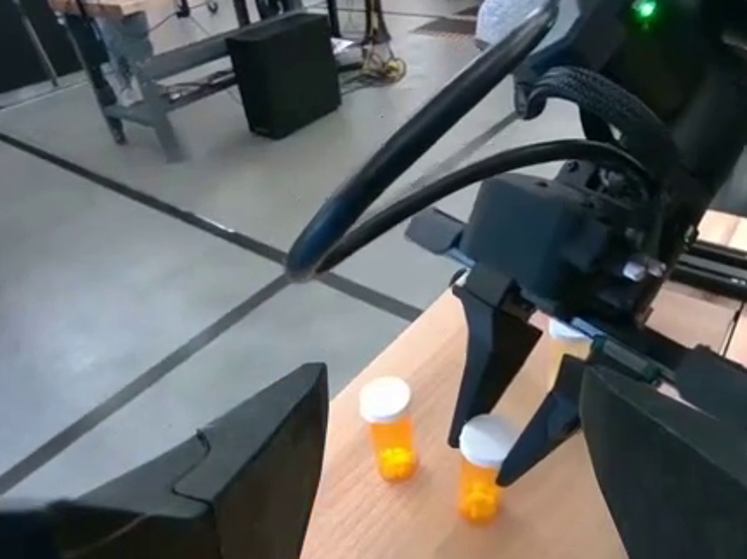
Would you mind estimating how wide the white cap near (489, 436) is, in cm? 2.3 cm
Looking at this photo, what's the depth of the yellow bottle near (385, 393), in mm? 292 mm
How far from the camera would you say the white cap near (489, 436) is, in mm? 267 mm
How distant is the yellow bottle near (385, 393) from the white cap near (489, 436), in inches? 2.3 in
